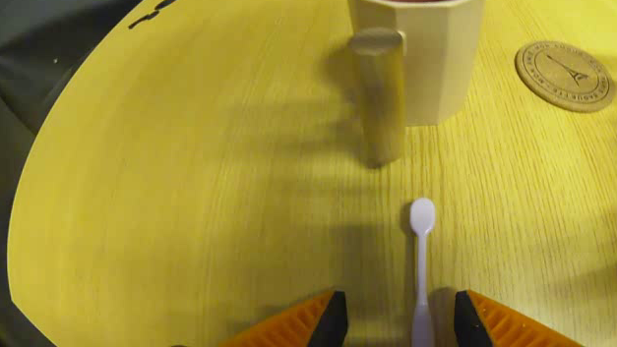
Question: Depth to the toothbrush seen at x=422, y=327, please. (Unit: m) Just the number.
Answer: 0.136

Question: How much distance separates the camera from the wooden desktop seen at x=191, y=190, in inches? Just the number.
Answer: 8.9

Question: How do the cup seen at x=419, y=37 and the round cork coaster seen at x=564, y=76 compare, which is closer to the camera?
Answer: cup

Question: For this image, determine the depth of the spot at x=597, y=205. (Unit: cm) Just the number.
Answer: 13.3

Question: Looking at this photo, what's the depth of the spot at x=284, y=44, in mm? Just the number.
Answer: 281

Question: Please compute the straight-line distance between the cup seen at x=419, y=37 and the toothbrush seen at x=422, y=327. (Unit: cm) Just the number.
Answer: 16.3

